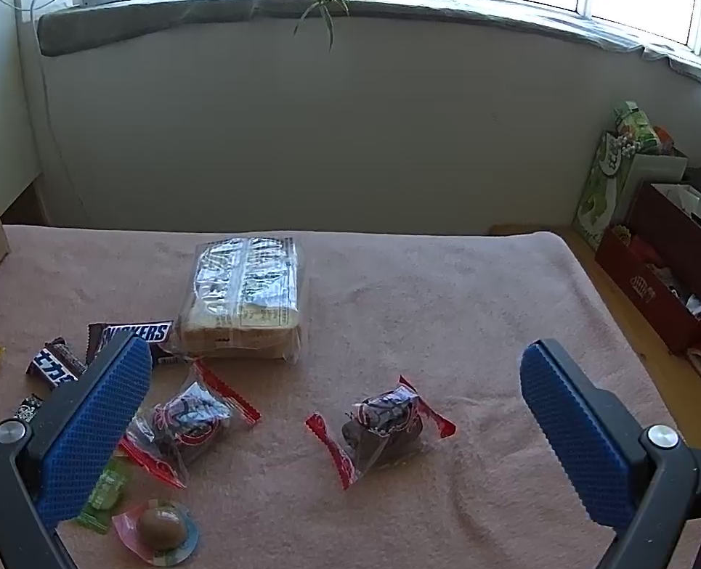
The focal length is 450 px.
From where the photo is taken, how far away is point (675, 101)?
30.39 inches

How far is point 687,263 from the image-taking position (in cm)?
66.2

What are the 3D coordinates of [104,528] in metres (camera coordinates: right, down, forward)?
(-0.134, 0.145, 0.198)

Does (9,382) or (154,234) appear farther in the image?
(154,234)

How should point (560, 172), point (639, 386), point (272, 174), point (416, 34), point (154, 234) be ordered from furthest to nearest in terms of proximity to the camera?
point (560, 172), point (272, 174), point (416, 34), point (154, 234), point (639, 386)

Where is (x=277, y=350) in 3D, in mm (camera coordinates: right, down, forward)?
(-49, 46, 304)

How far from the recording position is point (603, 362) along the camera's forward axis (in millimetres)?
313

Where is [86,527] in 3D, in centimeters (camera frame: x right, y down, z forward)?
(-14.5, 14.6, 19.6)

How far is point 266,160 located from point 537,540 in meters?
0.72

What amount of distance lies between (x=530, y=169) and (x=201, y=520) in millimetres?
871

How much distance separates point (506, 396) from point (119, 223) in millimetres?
799

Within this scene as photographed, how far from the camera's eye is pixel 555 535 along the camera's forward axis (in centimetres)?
21.6

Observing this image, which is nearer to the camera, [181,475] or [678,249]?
[181,475]

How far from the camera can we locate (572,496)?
0.23m

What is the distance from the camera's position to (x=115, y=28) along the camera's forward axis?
59.5cm

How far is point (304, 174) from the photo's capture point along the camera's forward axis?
2.631 feet

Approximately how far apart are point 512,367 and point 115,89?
75.1cm

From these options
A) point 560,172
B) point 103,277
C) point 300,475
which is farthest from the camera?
point 560,172

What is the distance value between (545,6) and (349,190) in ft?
3.89

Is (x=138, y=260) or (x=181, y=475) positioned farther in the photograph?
(x=138, y=260)

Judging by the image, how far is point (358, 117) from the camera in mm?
747

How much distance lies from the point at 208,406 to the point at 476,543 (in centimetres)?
17.5

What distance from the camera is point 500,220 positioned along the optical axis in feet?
3.06
